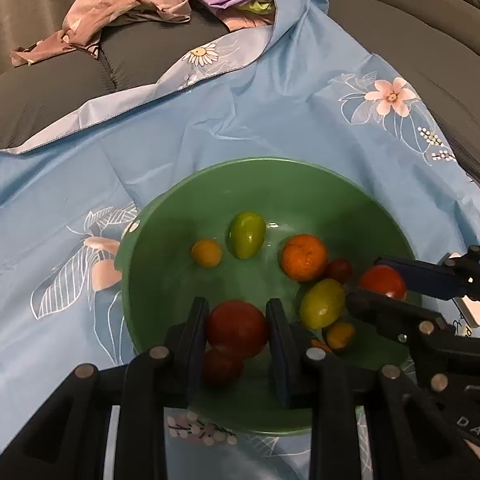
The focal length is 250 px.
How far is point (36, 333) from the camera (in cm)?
17.4
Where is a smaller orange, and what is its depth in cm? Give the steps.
Pixel: (303, 260)
Edge pixels: (304, 234), (304, 281)
Size in pixels = 281 - 234 = 47 px
True size ≈ 4.1 cm
Depth = focal length * true size / size in pixels = 250 * 4.1 / 47 = 21.8 cm
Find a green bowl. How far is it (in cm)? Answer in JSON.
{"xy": [299, 197], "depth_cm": 22.6}
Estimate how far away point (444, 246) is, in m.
0.257
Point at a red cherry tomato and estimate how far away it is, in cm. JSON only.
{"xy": [237, 330], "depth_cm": 9.8}
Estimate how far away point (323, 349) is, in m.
0.077
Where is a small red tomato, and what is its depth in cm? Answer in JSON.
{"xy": [381, 279], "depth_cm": 11.9}
